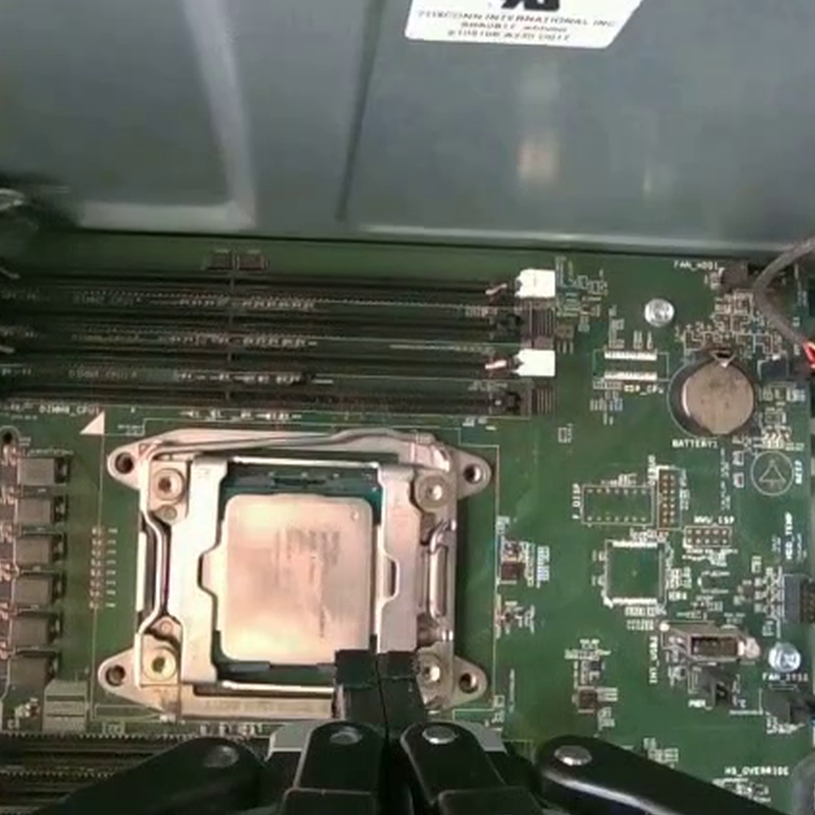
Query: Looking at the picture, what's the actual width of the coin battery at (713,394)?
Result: 2.3 centimetres
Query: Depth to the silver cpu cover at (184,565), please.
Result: 19.8 centimetres
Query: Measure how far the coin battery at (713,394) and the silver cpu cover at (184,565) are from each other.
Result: 14.9 centimetres
